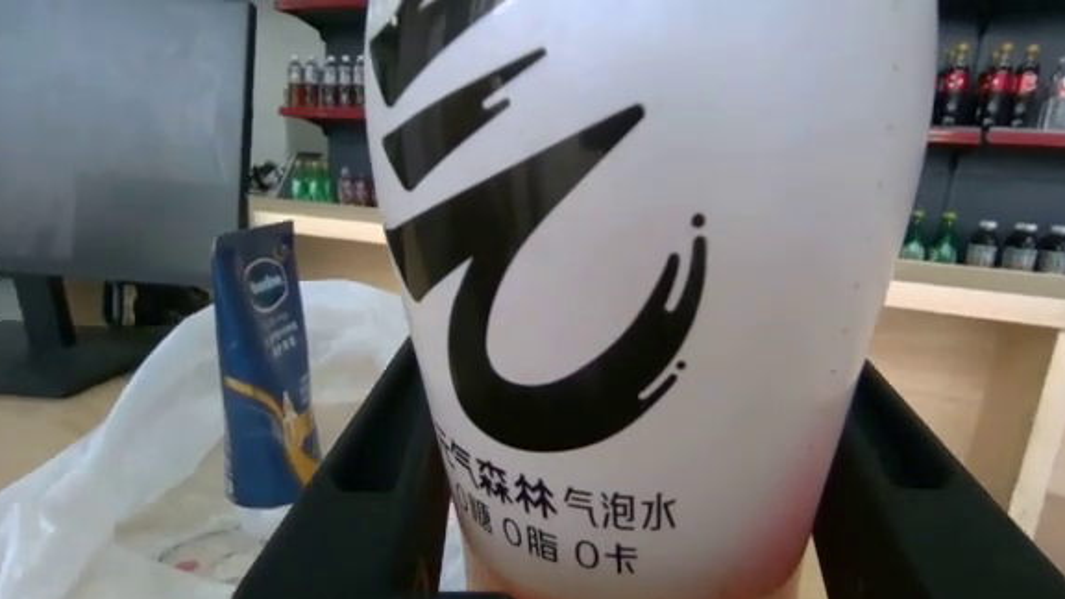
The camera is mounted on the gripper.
If a laser pointer held at the bottle located at [1056, 243] put its dot on the blue pouch, in which direction across the image was it shining, left or right?
[a] right
[b] left
b

From the camera's view, which of left or right makes the statement 'the bottle located at [1056, 243] lies to the ___ of the blue pouch' true?
[a] left
[b] right
b

Subtracting the camera distance of the blue pouch from that of the bottle located at [1056, 243], is the result negative or positive?
[a] negative
[b] positive
b

If depth keying removed only the more distant of the bottle located at [1056, 243] and the blue pouch, would the blue pouch disappear from the picture?
[a] yes
[b] no
b

